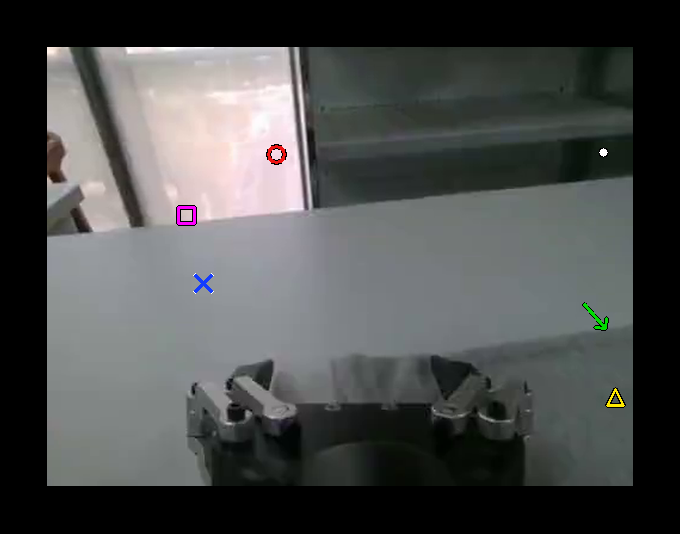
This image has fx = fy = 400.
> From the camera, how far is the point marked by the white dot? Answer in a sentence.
The point marked by the white dot sits about 126.6 cm away.
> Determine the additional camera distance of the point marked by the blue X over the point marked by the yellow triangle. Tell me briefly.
by 11.5 cm
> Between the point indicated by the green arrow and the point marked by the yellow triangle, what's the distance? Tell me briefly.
It comes to 6.0 cm.
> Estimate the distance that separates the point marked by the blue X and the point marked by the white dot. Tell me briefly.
Approximately 139.4 cm.
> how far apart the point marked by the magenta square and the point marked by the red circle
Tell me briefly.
Approximately 46.4 cm.
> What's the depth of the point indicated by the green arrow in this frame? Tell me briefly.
Maybe 24.5 cm.
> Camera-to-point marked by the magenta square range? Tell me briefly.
Looks like 162.0 cm.
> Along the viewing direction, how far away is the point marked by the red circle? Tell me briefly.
Roughly 151.7 cm.
